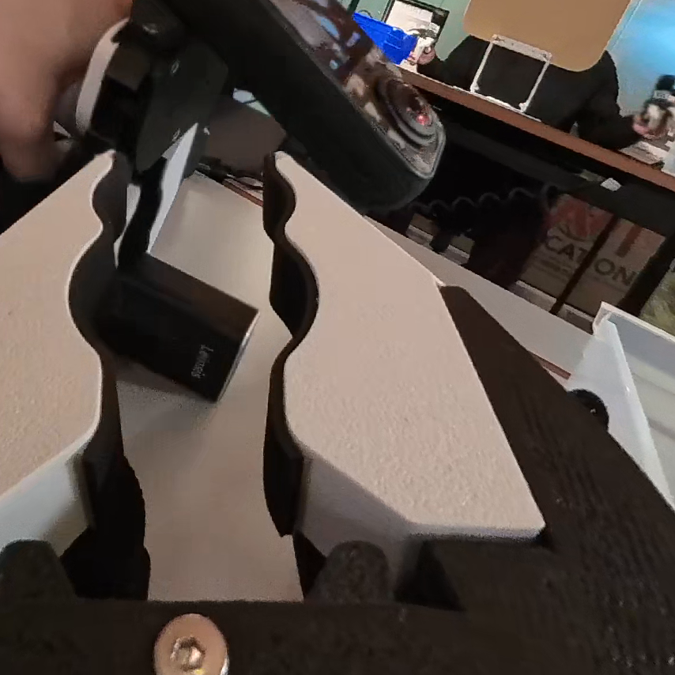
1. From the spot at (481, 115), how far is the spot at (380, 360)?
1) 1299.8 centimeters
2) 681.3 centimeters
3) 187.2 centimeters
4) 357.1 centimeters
3) 187.2 centimeters
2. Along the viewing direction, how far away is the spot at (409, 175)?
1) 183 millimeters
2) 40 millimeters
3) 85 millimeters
1) 183 millimeters
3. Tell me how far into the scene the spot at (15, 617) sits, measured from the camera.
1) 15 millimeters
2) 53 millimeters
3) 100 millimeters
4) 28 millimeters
2) 53 millimeters
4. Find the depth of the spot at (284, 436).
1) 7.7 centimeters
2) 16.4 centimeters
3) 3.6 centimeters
1) 7.7 centimeters
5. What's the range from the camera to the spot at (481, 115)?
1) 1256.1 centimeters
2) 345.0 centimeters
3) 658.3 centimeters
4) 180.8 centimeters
4) 180.8 centimeters
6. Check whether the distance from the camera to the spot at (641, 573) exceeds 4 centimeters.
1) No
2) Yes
2) Yes
